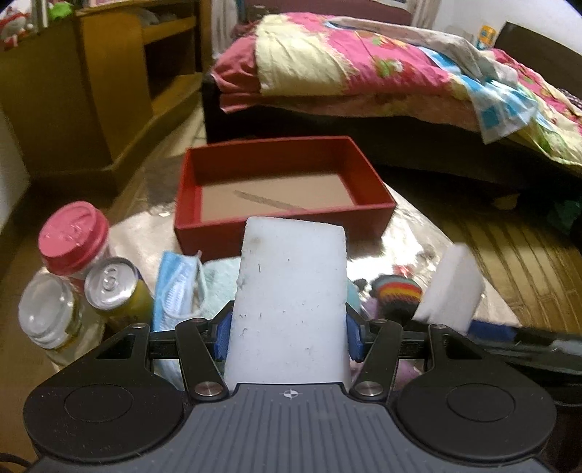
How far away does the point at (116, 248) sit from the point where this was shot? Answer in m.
0.341 m
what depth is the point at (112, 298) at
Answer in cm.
18.1 cm
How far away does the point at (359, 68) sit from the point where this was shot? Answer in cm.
47.4 cm
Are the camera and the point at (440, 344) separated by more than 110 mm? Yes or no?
No
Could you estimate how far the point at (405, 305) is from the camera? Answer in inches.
10.4 in
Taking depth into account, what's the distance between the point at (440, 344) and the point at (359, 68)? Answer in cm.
57.7 cm
